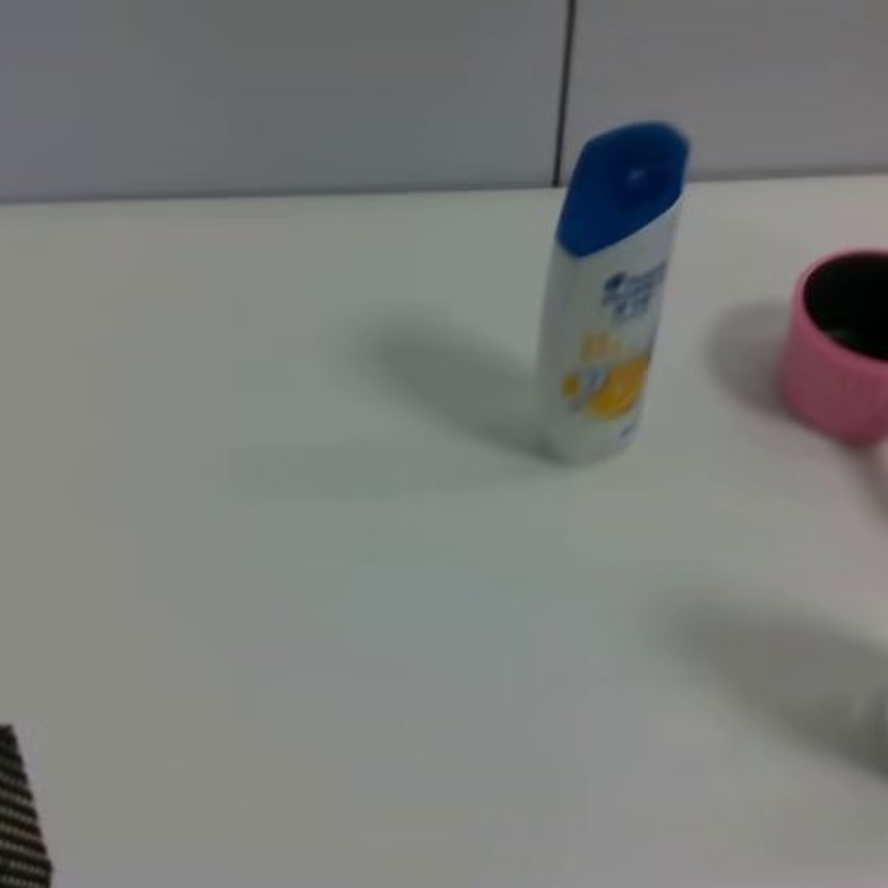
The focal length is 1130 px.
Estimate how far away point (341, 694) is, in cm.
46.9
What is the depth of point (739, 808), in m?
0.45
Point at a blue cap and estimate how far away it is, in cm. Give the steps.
Pixel: (628, 177)
Opposite edges: (562, 211), (688, 148)
Size in pixels = √((688 − 562)² + (211 − 148)²) = 141 px
Real size ≈ 5.4 cm
Distance = focal length × real size ÷ size in pixels = 1130 × 5.4 ÷ 141 = 43.3 cm
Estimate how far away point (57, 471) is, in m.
0.54
